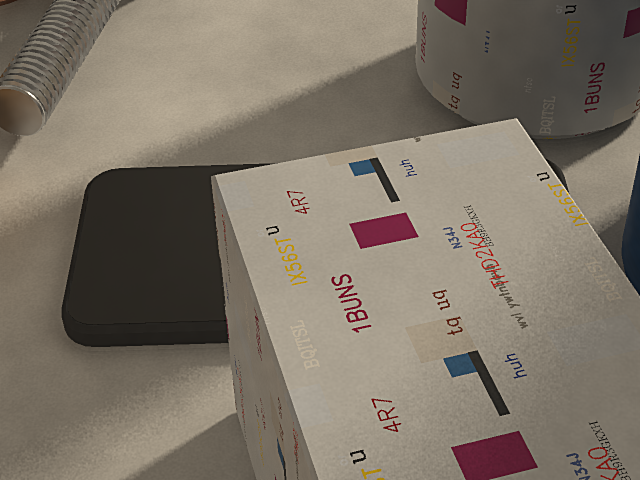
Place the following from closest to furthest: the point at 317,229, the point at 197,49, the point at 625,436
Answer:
the point at 625,436
the point at 317,229
the point at 197,49

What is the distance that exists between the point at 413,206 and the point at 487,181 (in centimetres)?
1.7

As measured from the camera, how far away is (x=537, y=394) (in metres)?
0.20

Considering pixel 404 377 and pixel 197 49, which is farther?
pixel 197 49

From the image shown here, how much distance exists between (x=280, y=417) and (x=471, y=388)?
0.04m

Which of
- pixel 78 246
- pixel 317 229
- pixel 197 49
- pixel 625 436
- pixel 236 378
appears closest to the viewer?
pixel 625 436

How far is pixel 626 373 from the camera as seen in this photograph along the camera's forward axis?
200mm

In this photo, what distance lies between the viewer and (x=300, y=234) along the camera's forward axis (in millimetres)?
228

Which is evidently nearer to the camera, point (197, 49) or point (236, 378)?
point (236, 378)

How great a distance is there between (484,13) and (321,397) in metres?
0.18

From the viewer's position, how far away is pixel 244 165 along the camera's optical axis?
0.36 metres

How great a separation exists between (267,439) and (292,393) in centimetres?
4.3

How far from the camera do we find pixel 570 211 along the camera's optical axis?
0.761 feet

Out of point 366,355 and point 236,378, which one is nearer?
point 366,355

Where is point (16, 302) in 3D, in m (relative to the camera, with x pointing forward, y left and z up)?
(0.326, 0.085, -0.018)

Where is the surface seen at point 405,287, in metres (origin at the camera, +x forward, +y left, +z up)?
(0.217, -0.016, -0.009)

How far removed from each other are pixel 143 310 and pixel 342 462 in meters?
0.14

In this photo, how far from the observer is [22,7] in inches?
17.52

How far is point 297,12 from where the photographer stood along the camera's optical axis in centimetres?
43.8

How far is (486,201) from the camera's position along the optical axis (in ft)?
0.77

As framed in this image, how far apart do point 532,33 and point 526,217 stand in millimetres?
129

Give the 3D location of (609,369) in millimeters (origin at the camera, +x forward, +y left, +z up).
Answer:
(201, -50, -22)

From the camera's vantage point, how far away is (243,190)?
23.9cm
